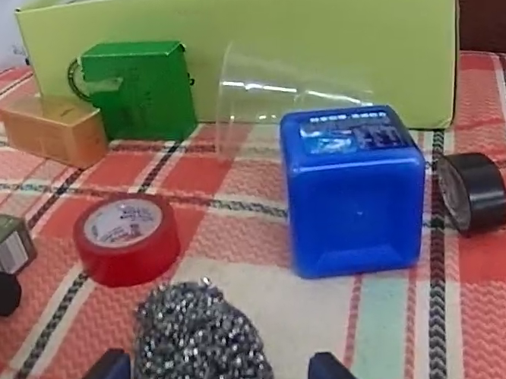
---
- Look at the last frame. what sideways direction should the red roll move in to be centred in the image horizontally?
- right
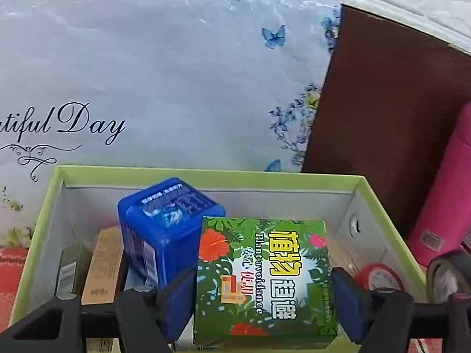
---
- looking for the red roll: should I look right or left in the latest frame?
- right
